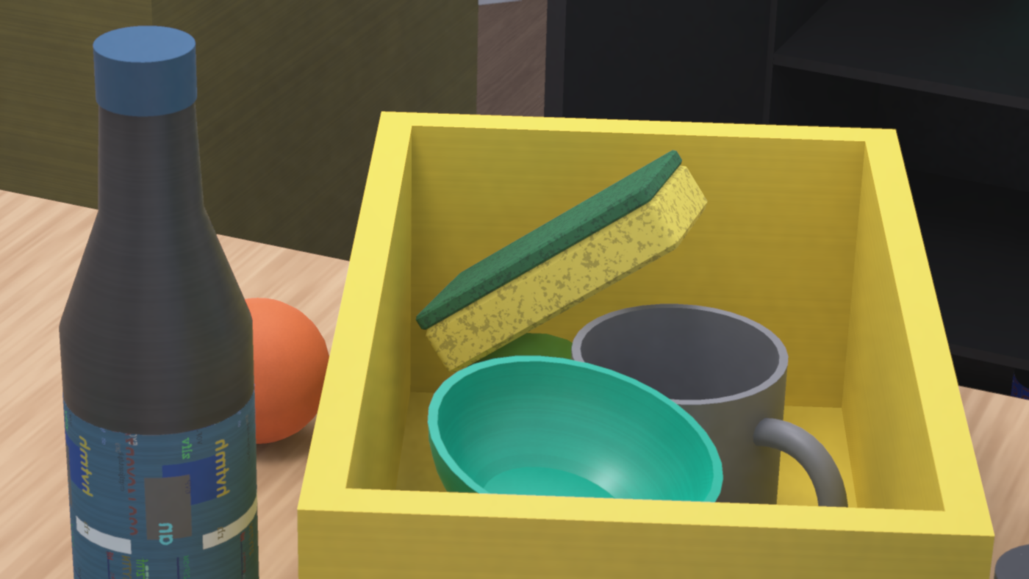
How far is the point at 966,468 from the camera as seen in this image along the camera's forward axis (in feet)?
2.57

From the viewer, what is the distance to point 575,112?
166.3 centimetres

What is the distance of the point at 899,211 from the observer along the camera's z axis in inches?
37.38

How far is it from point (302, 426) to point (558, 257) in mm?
144

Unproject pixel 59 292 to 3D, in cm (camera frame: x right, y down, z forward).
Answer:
(-19.9, 0.1, 114.3)

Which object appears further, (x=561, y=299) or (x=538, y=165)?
(x=538, y=165)

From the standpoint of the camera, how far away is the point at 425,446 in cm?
102.3

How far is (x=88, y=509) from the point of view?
82.1 cm

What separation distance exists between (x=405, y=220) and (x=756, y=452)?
6.96 inches

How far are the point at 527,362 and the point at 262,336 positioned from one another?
0.17 m

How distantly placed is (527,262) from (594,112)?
2.479 ft

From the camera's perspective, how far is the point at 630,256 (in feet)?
3.04

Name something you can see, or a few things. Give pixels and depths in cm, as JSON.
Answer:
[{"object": "bowl", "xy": [567, 434], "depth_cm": 86.2}]

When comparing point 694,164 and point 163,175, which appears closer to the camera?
point 163,175

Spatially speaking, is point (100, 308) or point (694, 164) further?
point (694, 164)

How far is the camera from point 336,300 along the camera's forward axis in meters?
1.14

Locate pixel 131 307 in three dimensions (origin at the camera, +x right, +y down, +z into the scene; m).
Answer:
(-0.115, 0.005, 0.788)

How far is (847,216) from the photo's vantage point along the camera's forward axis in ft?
3.35
